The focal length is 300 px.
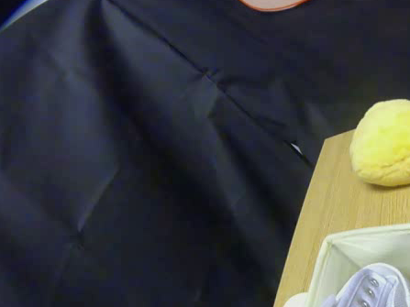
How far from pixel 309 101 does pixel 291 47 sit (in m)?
0.212

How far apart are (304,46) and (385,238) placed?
0.667 m

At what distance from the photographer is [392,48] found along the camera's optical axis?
0.570 m

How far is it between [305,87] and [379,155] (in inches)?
19.84

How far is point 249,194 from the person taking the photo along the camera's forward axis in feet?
2.825

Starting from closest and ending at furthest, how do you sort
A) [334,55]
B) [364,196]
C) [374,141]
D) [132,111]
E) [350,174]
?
[374,141] → [364,196] → [350,174] → [334,55] → [132,111]

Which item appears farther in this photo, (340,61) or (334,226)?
(340,61)

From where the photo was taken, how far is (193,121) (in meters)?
0.846

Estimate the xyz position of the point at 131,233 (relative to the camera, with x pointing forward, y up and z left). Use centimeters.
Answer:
(66.1, -18.7, 17.9)

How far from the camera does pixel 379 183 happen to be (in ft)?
1.267

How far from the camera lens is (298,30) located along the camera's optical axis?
69.2 centimetres

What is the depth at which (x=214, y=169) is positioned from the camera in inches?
33.39

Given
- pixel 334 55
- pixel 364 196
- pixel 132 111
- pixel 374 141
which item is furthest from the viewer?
pixel 132 111

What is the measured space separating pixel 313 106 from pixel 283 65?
17.6 centimetres

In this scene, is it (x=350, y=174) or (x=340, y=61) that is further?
(x=340, y=61)

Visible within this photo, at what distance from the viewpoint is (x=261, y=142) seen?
35.26 inches

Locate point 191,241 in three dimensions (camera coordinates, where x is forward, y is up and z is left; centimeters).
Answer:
(73.1, -24.1, 4.2)

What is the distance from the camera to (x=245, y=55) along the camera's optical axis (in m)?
0.817

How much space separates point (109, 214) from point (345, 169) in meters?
0.520

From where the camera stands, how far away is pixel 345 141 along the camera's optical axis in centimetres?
60.9

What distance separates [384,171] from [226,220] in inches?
20.86

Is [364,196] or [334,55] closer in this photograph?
[364,196]

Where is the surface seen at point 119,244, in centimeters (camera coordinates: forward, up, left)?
(63.7, -20.4, 20.6)
